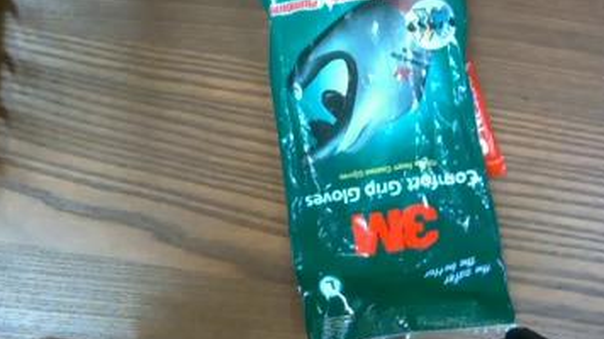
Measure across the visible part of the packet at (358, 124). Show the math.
True span ≈ 13.0 cm
Opposite edges: (278, 137), (479, 106)
Span in pixels = √((479 − 278)² + (137 − 106)²) = 203 px
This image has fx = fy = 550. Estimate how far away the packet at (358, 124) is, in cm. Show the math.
Depth = focal length × true span ÷ span in pixels = 550 × 13.0 ÷ 203 = 35.2 cm
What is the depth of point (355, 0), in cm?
34.3
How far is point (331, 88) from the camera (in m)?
0.356
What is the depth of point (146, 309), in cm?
39.1
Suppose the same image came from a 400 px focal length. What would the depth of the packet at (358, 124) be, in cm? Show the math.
Depth = focal length × true span ÷ span in pixels = 400 × 13.0 ÷ 203 = 25.6 cm
